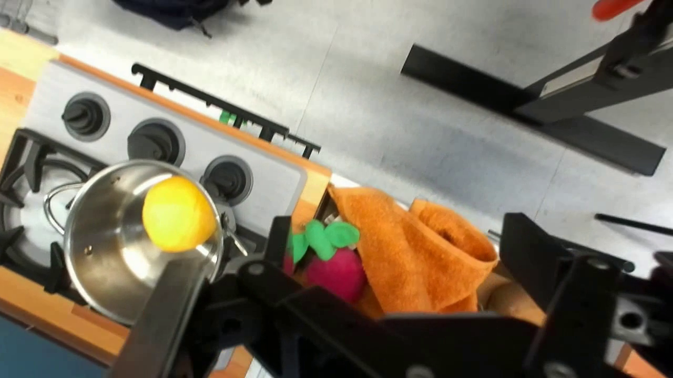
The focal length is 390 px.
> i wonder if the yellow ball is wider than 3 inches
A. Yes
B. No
B
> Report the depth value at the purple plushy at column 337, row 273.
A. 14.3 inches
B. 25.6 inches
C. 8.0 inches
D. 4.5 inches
A
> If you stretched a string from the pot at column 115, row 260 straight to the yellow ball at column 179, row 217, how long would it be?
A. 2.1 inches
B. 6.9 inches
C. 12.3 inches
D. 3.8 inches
D
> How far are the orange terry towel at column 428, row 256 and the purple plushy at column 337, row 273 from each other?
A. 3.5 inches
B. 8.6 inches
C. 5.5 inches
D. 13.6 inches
A
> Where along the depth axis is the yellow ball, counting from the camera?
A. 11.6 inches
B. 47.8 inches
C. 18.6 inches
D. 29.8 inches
A
